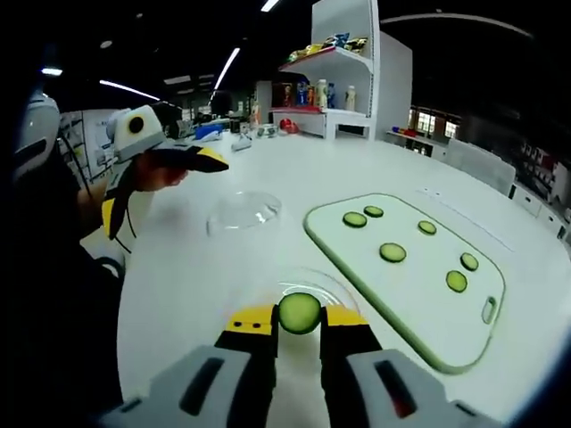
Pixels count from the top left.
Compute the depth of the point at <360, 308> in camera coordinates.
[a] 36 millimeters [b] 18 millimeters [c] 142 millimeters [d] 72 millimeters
c
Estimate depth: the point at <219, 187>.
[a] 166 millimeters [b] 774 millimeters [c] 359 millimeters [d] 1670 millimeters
c
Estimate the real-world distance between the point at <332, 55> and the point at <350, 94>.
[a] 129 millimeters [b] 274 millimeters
b
